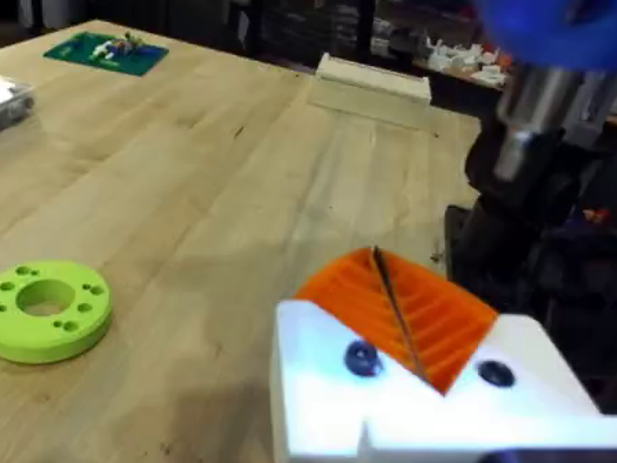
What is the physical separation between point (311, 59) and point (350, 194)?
1464mm

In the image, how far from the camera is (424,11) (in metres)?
2.080

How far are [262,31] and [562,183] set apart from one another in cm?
162.0

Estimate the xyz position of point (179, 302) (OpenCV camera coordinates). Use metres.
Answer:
(-0.101, 0.056, 0.386)

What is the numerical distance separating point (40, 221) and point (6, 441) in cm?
21.8

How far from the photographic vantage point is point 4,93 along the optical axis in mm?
549

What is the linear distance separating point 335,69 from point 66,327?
0.647 meters

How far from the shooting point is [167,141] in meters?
0.610

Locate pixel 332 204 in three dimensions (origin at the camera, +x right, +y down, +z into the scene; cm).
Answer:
(2.6, -3.0, 56.9)

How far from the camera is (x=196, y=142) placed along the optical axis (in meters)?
0.623

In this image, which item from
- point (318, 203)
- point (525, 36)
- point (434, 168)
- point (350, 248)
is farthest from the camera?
point (434, 168)

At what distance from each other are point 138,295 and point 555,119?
341 mm

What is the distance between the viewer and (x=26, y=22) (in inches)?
85.93

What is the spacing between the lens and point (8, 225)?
0.413 meters

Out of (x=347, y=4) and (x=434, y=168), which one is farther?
(x=347, y=4)

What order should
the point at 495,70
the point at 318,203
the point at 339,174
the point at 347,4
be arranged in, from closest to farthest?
the point at 318,203
the point at 339,174
the point at 347,4
the point at 495,70

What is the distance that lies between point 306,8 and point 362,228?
153.4 centimetres

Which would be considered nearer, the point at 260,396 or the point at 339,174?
the point at 260,396

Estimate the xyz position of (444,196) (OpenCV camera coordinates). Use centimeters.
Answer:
(16.7, -4.4, 64.9)

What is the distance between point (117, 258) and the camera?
411 millimetres

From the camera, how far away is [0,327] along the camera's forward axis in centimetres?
30.0

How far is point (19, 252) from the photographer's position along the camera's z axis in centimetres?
38.8
